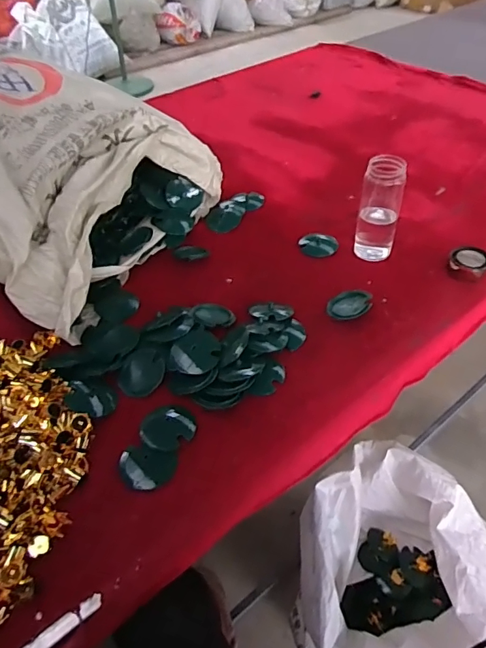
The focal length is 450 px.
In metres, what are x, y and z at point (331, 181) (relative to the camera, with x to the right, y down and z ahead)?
(0.206, -0.332, 1.047)

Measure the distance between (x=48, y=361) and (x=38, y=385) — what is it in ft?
0.24

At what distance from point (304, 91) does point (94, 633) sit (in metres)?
1.49

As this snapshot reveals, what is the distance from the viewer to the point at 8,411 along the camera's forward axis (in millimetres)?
595

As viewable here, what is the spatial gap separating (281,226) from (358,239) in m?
0.18

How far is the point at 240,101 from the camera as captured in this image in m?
1.38

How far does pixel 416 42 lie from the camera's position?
178.1cm

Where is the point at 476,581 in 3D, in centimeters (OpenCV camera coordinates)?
(37.4, 41.3, 72.2)

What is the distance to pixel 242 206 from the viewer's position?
1.02 metres

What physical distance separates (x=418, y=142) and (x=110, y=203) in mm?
832

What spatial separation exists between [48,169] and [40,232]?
102mm

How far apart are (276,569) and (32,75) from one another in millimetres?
1242

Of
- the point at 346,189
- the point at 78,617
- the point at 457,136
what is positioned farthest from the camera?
the point at 457,136

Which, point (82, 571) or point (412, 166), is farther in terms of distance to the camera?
point (412, 166)

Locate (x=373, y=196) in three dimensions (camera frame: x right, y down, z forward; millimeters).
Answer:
(241, -235, 832)

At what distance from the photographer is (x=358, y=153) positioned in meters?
1.19

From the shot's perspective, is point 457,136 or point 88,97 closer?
point 88,97

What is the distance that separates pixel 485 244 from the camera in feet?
2.69

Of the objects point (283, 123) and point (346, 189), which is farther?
point (283, 123)

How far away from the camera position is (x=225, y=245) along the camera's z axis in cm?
93.0

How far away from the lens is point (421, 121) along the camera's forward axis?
125.4 cm

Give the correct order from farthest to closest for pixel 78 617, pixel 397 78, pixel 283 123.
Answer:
pixel 397 78, pixel 283 123, pixel 78 617

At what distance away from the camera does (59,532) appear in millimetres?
529
